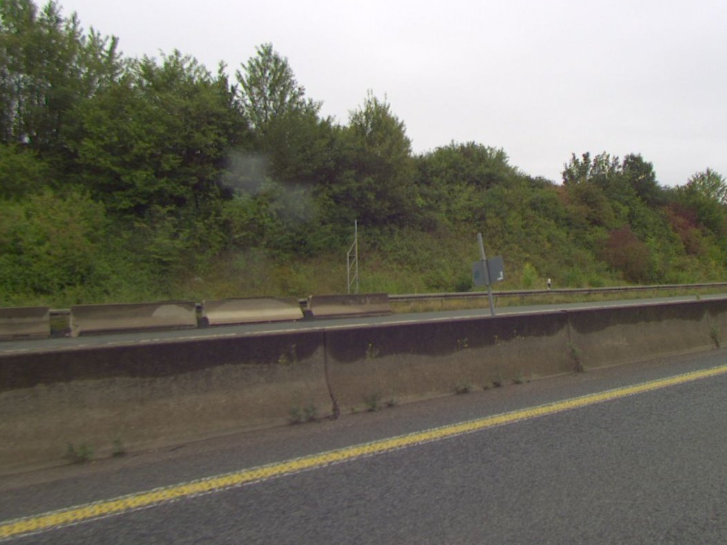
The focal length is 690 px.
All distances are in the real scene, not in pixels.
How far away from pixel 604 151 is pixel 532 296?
2949 cm

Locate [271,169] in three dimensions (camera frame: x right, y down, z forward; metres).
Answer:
(-4.94, -5.39, 37.47)

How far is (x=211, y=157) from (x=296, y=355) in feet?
100

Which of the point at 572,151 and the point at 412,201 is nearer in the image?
the point at 412,201

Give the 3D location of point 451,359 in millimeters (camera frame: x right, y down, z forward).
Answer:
(1002, 947, 7767)

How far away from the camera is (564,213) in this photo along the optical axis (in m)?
51.9

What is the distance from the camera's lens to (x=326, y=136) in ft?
130

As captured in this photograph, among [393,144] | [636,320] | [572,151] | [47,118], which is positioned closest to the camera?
[636,320]

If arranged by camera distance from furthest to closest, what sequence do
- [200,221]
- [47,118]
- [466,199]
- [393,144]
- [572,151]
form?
[572,151] → [466,199] → [393,144] → [47,118] → [200,221]

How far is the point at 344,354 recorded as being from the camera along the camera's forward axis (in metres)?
6.85

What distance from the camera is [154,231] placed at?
30222mm

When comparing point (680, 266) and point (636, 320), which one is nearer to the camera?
point (636, 320)

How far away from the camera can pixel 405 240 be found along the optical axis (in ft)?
134

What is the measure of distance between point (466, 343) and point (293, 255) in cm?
2840

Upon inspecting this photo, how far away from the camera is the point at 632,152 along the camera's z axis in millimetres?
64177

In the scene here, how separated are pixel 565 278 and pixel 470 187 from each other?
32.2ft

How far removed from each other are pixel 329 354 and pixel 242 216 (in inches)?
1111

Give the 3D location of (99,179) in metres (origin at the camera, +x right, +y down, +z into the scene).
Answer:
(-12.02, -4.12, 31.90)

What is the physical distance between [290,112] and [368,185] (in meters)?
7.21

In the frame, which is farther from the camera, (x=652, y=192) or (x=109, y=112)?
(x=652, y=192)

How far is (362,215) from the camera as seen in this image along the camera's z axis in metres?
43.5

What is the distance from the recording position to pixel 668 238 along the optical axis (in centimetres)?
5989

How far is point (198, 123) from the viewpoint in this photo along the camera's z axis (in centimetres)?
3423
